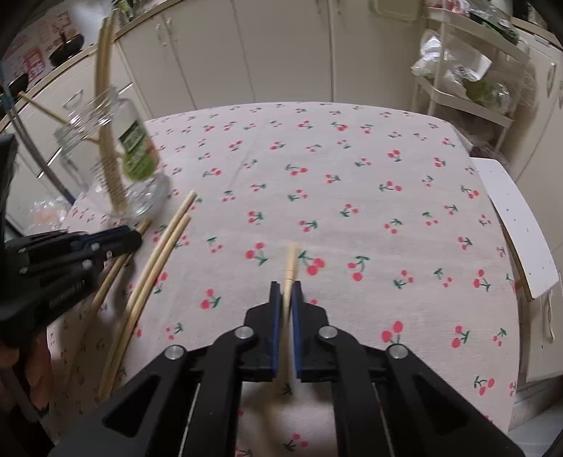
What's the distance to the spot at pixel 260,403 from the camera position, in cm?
Somewhere near 9.5 cm.

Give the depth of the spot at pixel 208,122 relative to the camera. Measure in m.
0.261 m.

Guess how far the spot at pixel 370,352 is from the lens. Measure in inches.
Approximately 2.7 in.

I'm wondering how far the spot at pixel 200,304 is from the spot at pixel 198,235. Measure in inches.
My estimate is 2.2 in.

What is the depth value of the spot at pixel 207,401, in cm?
That's 4.5 cm.

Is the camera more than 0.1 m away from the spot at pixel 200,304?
yes

